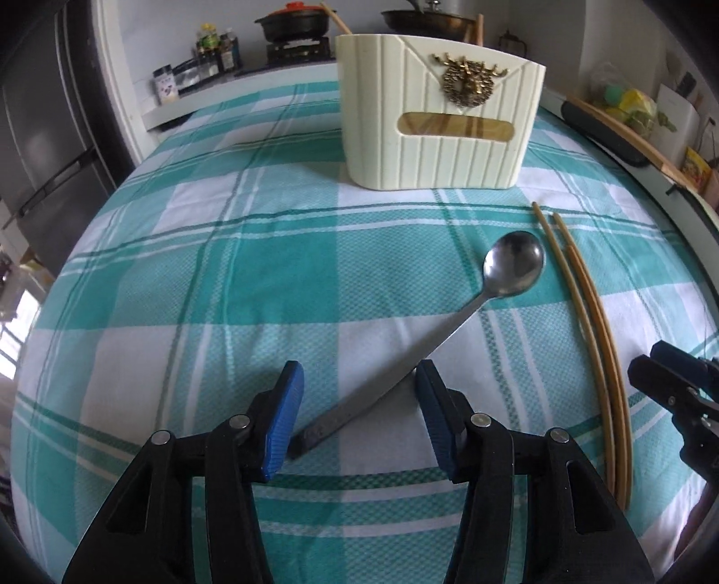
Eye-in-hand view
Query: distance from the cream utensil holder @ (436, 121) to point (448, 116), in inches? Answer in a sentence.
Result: From the cream utensil holder @ (436, 121) to point (448, 116) it is 0.4in.
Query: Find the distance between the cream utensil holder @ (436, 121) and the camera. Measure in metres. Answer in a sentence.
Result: Along the camera's viewing axis, the cream utensil holder @ (436, 121) is 0.162m out.
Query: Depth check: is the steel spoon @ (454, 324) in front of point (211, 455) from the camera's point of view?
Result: no
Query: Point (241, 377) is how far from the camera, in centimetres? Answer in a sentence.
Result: From the lens, point (241, 377) is about 12.4cm away.
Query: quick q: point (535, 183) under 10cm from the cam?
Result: no
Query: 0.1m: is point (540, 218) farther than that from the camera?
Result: yes
